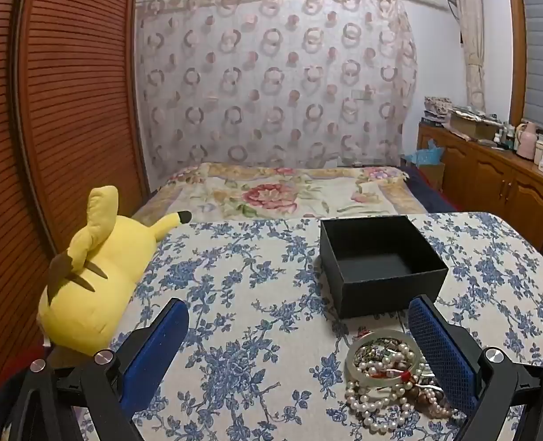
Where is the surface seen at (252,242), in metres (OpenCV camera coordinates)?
(-0.031, 0.035, 0.426)

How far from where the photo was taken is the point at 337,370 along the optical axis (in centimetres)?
22.6

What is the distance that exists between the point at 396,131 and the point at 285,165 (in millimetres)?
1009

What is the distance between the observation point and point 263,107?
2.017 m

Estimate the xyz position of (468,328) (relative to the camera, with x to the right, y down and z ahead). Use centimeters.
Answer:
(22.5, 12.8, 23.7)

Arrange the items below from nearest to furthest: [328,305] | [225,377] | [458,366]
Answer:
[458,366] < [225,377] < [328,305]

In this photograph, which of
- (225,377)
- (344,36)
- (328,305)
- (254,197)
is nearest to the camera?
(225,377)

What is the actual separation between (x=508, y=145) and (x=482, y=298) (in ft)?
5.940

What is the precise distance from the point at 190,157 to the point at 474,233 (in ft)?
7.061

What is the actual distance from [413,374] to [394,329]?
7.2 centimetres

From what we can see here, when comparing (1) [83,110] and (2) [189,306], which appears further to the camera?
(1) [83,110]

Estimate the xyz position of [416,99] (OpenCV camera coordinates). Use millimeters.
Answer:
(1241, -1071, 1954)

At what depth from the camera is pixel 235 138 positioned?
2127mm

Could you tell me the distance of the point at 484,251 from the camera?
1.158 ft

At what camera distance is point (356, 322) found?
27.5 cm

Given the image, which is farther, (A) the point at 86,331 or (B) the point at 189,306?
(A) the point at 86,331

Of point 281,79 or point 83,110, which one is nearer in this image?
point 83,110

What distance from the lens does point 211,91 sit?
1942mm

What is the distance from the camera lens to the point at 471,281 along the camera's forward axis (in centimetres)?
30.2

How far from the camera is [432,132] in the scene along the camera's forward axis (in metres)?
1.886

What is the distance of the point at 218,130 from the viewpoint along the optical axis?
6.860ft

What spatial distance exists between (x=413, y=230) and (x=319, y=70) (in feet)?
6.422

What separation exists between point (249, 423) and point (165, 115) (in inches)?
89.29
